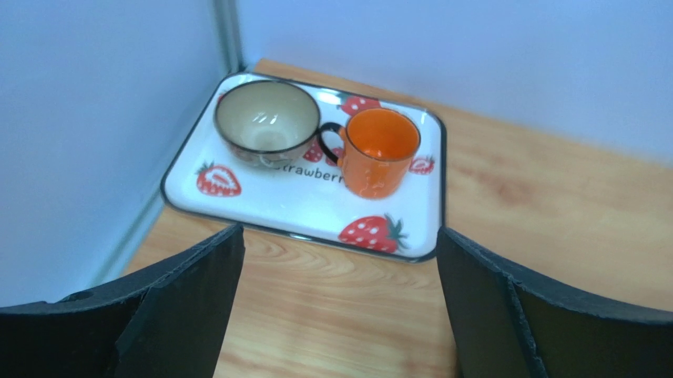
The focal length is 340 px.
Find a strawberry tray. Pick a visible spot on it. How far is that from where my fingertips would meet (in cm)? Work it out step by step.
Where the fingertips would meet: pixel (339, 235), depth ≈ 14.9 cm
Strawberry tray: pixel (293, 201), depth ≈ 43.5 cm
Ahead = object depth - fingertip depth = 43.5 - 14.9 = 28.6 cm
Right of the fingertips ≈ -6.0 cm
Down from the fingertips ≈ -0.7 cm
Total distance = √(ahead² + right² + down²) = √(28.6² + (-6.0)² + (-0.7)²) = 29.2 cm
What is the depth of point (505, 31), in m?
0.462
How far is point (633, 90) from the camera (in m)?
0.479
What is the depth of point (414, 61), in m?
0.535
